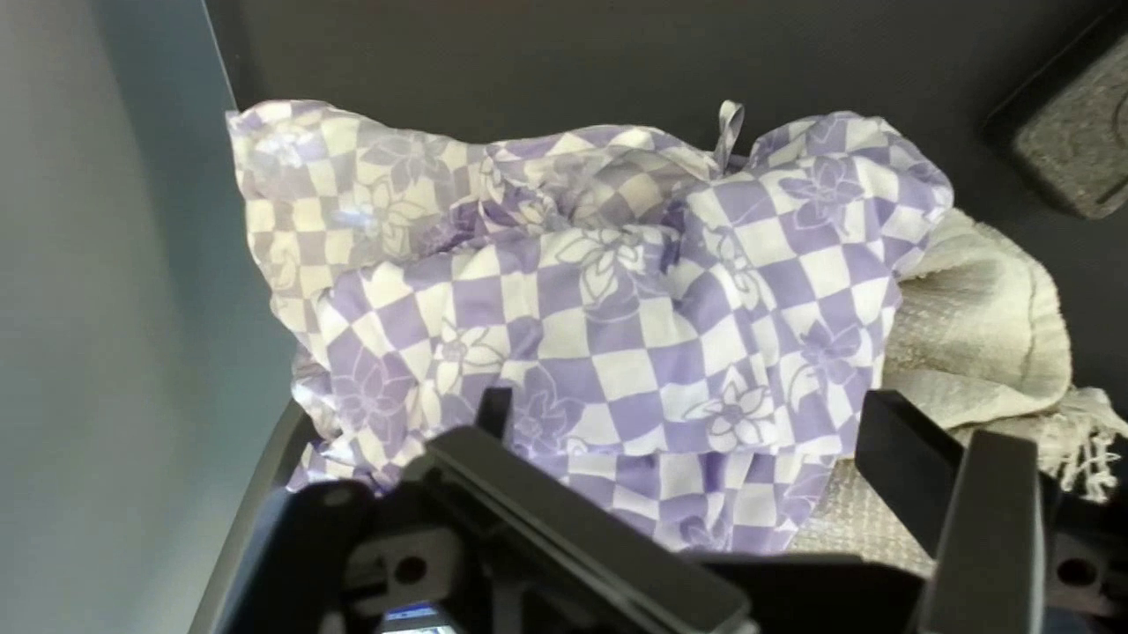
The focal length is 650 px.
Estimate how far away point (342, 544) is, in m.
0.092
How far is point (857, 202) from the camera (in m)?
0.198
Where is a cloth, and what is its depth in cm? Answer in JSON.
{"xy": [609, 274], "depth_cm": 18.7}
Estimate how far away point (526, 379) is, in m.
0.184
